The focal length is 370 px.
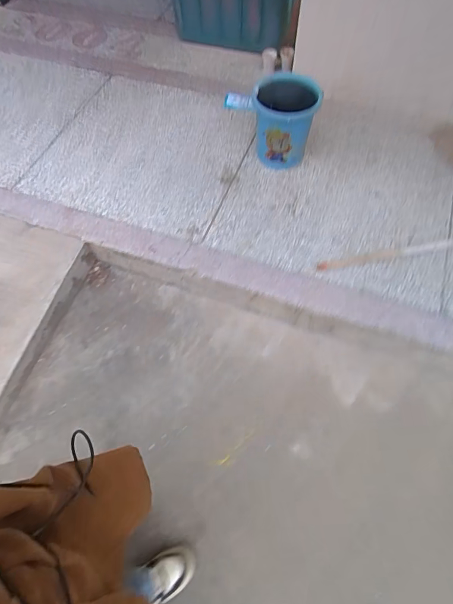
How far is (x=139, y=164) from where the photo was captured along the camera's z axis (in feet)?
4.931

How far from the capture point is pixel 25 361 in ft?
3.893

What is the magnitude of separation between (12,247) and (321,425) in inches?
47.40

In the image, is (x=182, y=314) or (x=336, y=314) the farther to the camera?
(x=182, y=314)

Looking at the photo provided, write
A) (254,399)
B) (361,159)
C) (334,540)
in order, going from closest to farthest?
(334,540) < (254,399) < (361,159)

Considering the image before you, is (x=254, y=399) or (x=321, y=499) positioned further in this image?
(x=254, y=399)

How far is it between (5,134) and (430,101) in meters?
1.792

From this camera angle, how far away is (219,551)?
999 millimetres

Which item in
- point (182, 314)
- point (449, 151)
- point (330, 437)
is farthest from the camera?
point (449, 151)

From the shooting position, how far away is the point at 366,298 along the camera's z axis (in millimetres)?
1184

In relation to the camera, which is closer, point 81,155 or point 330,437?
point 330,437

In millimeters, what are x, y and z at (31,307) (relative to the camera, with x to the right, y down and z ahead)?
(-653, 17, 1253)

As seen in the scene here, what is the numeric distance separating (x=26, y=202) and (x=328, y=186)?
114.1 centimetres

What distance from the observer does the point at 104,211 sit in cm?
138.1

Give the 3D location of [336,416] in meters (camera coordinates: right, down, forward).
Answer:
(0.323, 0.337, 1.103)

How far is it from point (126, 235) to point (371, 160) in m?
0.972

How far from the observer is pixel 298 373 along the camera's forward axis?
1.191 metres

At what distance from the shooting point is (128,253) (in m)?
1.294

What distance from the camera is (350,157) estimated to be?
1.477 m

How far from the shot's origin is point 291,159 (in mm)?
1426

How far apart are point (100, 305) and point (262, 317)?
589mm

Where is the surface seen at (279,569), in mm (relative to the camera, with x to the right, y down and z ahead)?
(136, 686, 959)

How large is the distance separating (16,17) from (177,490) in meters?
2.437
